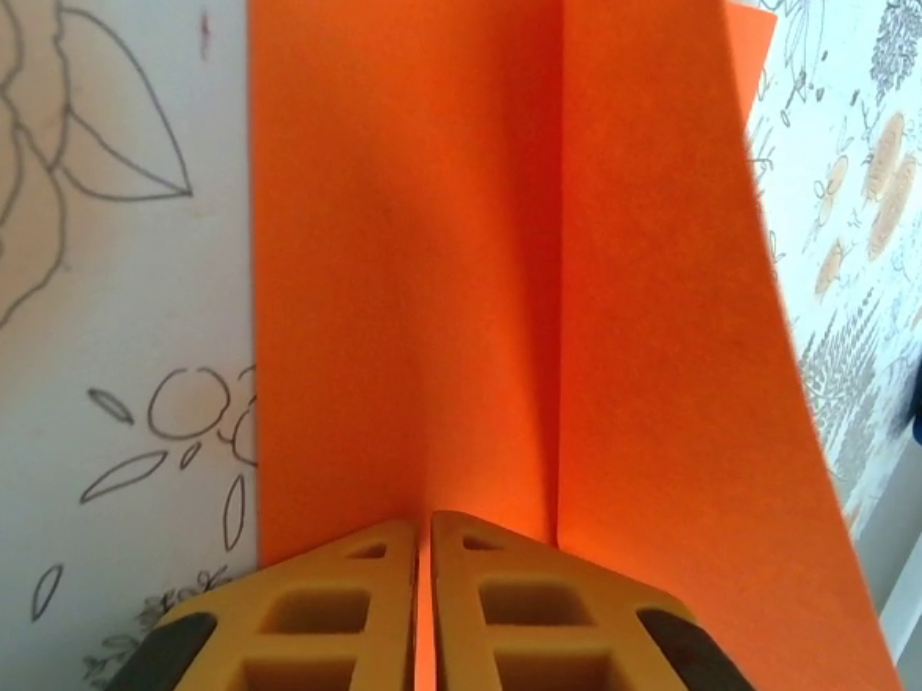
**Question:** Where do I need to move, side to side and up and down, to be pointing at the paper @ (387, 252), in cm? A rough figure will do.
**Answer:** 0 centimetres left, then 5 centimetres up

